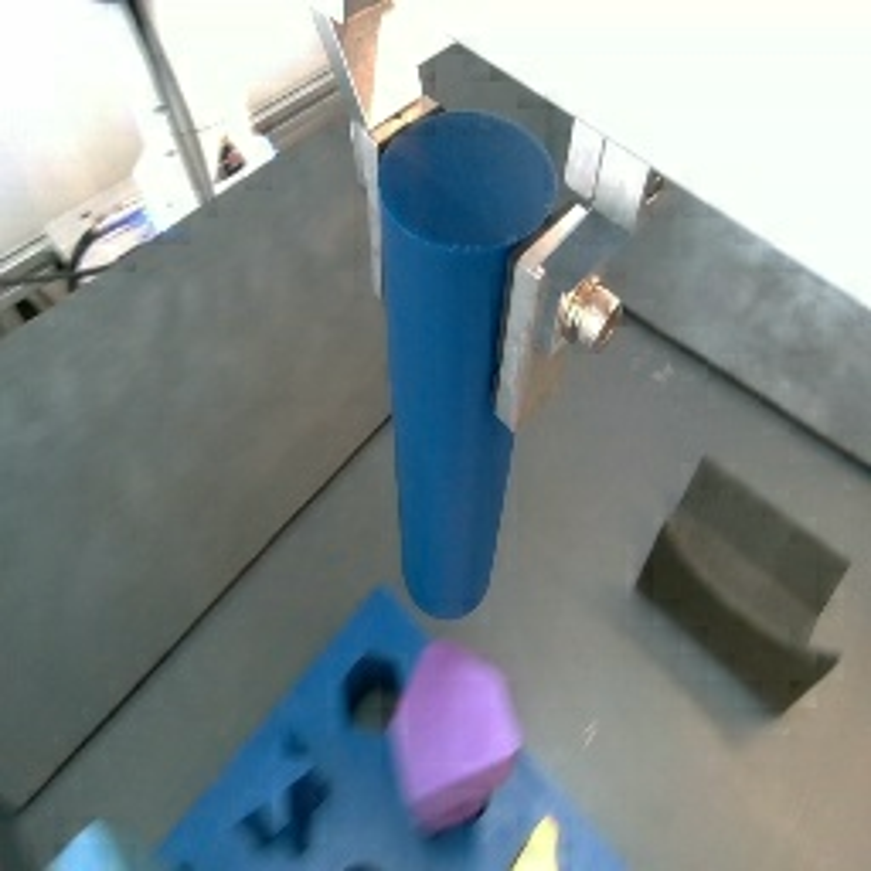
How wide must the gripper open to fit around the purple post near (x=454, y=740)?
Probably around 5.5 centimetres.
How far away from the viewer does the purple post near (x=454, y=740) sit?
Maybe 24.2 centimetres.
